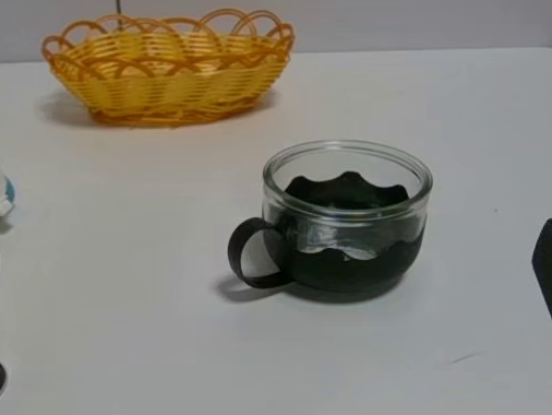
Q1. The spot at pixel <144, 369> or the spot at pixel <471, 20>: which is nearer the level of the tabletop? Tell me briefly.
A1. It's the spot at pixel <144, 369>.

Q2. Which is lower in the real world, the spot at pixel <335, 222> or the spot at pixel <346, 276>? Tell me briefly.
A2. The spot at pixel <346, 276> is lower.

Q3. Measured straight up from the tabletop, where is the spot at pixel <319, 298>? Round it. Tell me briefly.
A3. It's 0.00 m up.

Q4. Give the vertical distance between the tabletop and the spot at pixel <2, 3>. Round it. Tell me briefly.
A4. It's 0.05 m up.

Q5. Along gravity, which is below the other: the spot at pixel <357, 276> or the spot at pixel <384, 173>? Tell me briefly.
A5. The spot at pixel <357, 276> is lower.

